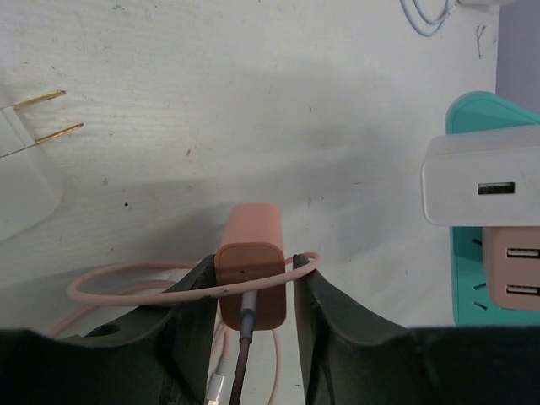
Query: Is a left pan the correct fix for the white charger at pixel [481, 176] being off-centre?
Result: No.
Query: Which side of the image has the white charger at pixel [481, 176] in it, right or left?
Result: Right.
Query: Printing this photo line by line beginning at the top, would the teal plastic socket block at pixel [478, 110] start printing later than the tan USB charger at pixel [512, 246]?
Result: No.
